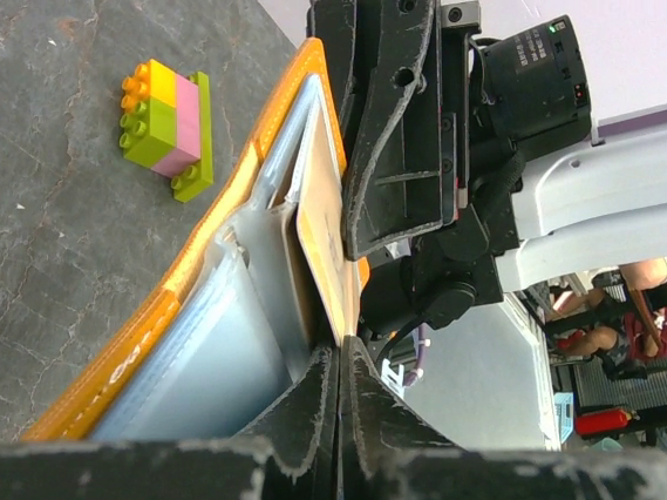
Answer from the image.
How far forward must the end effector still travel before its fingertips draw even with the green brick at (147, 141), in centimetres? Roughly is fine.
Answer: Still 19 centimetres.
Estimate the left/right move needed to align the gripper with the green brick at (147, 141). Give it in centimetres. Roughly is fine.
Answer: That's 12 centimetres left.
